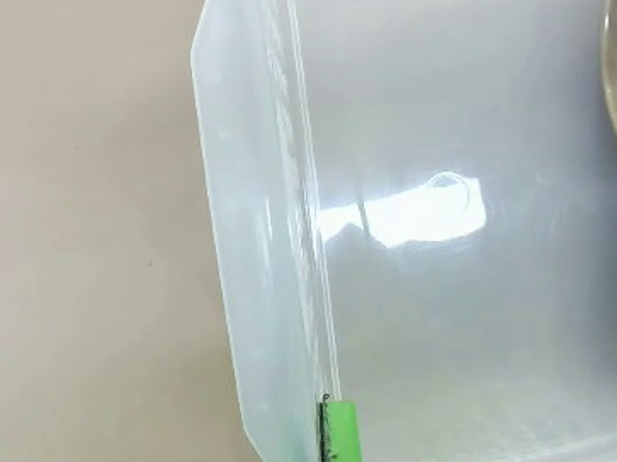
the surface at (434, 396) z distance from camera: 8 inches
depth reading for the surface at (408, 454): 8 inches
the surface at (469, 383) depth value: 8 inches
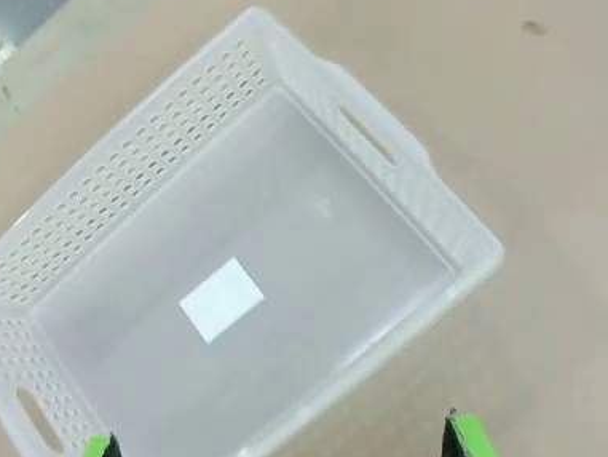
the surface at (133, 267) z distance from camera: 16 inches
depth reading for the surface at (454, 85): 15 inches
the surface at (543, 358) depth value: 13 inches
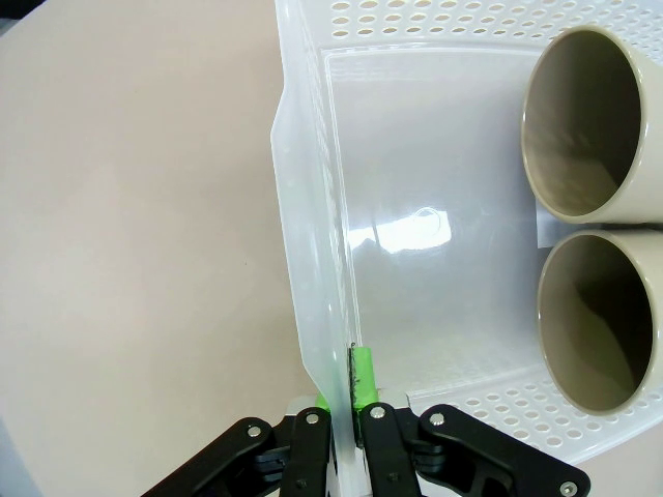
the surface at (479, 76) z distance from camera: 7 inches
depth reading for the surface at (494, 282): 8 inches
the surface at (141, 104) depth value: 8 inches
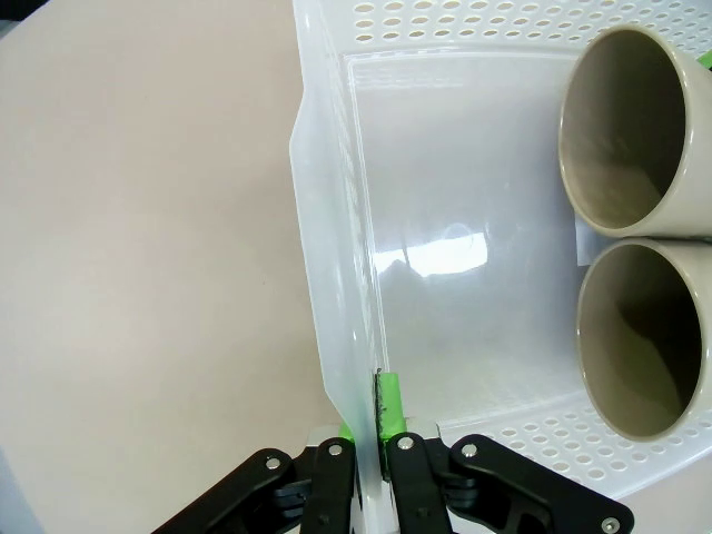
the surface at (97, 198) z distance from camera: 9 inches
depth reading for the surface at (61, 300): 10 inches
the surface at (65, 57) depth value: 8 inches
